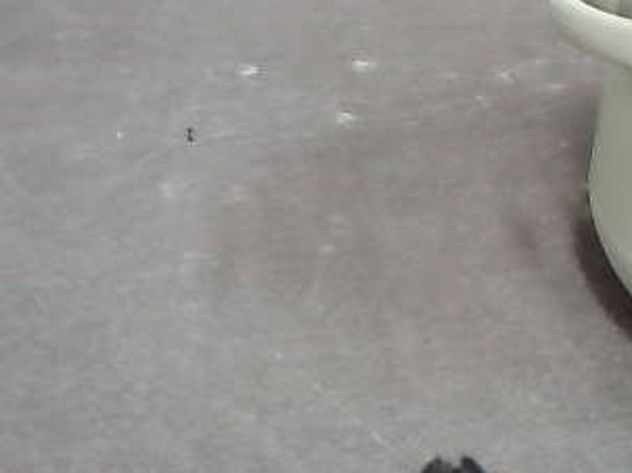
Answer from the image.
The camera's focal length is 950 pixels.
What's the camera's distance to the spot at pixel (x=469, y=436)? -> Maybe 28.7 cm.
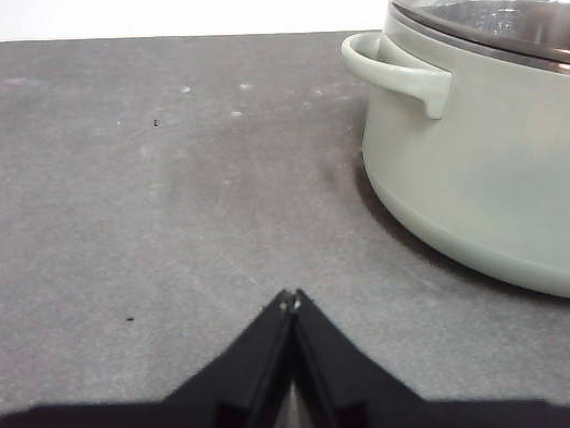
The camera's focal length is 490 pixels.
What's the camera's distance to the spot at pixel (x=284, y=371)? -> Maybe 11.3 cm.
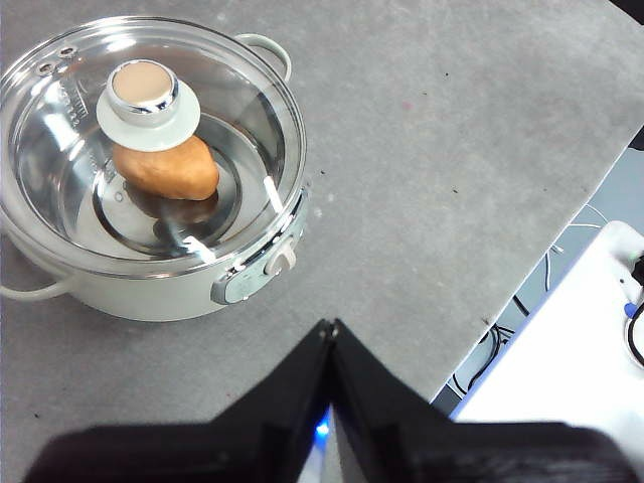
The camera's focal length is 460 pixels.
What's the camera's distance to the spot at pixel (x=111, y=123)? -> Maybe 32.4 cm.
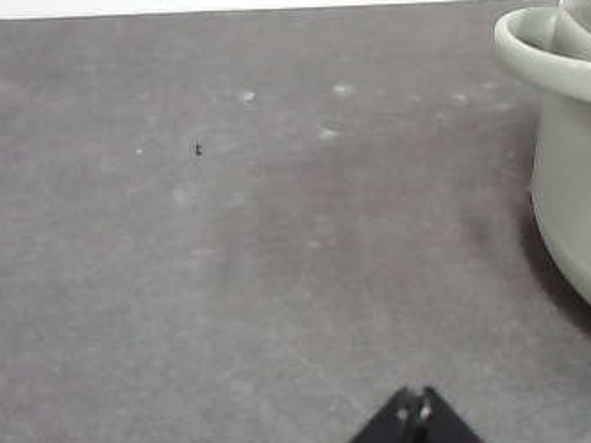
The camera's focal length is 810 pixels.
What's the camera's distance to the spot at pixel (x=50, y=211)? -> Maybe 43.5 cm.
